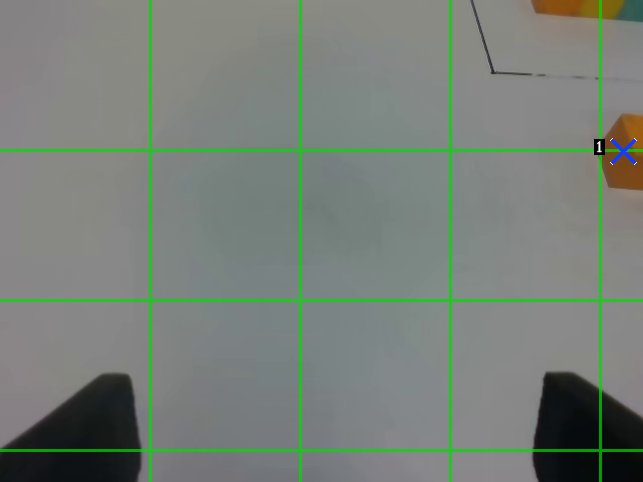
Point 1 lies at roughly 0.376 m from the camera.
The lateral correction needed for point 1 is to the right.
